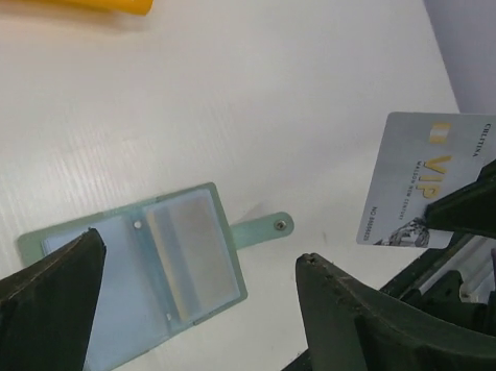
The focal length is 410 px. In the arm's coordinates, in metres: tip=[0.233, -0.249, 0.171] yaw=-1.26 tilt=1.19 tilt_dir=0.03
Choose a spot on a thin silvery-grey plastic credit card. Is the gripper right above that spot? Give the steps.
Thin silvery-grey plastic credit card: pixel (427, 179)
Going straight down, the gripper lands at: (76, 281)
Gap right in the image ≈ 0.131 m
Gap up in the image ≈ 0.049 m
Image right, in the arm's axes = (cos(yaw), sin(yaw)) = (cos(-1.26), sin(-1.26)) = (0.306, -0.952)
Image up, in the arm's axes = (-sin(yaw), cos(yaw)) = (0.952, 0.306)
Move = gap right · image right + gap up · image up = 0.131 · (0.306, -0.952) + 0.049 · (0.952, 0.306) = (0.087, -0.110) m
New position = tip + move = (0.233, -0.249) + (0.087, -0.110) = (0.320, -0.359) m
Distance to move = √(0.087² + (-0.110)²) = 0.140 m
Lined up (within 0.02 m)? 0.140 ≥ 0.02, so no
